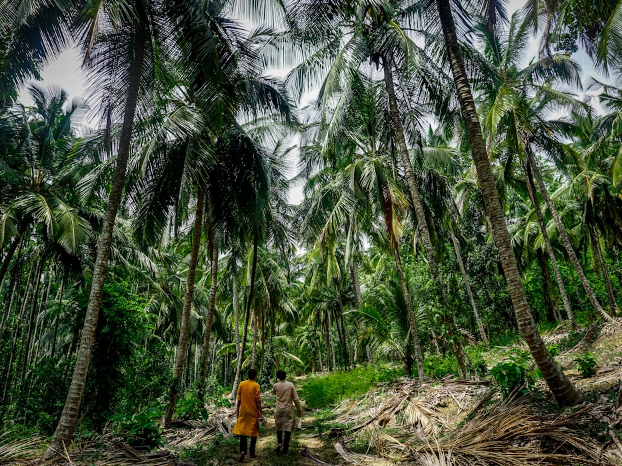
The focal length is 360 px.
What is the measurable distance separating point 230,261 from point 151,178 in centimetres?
696

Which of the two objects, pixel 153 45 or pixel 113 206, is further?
pixel 153 45

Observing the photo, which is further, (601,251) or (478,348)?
(601,251)

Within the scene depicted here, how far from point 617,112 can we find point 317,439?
15.3 meters

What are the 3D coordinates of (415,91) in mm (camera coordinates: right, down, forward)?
(3244, -4432, 11203)

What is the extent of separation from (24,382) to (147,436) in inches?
293

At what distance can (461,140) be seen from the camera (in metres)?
11.1

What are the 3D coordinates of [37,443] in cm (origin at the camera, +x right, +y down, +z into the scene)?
(-435, 334, 558)

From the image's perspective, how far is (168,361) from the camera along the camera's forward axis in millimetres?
15112

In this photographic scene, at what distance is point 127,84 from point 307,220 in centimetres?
1013

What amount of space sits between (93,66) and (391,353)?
1184 centimetres

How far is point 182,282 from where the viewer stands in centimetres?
2285

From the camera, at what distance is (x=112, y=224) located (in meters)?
6.46

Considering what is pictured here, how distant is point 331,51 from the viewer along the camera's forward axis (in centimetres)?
1077

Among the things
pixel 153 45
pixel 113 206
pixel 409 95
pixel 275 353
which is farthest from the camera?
pixel 275 353

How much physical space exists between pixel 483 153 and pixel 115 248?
40.7 feet

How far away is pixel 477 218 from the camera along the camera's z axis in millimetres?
20063

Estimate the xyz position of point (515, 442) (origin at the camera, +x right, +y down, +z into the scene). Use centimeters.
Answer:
(250, 256, 440)

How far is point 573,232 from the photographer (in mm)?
23111

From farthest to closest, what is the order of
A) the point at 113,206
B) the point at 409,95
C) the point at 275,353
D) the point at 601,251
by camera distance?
the point at 275,353 > the point at 601,251 > the point at 409,95 > the point at 113,206

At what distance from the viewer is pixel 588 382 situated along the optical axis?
6.38 meters

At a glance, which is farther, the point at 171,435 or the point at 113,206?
the point at 171,435

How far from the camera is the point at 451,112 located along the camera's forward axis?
10397 mm
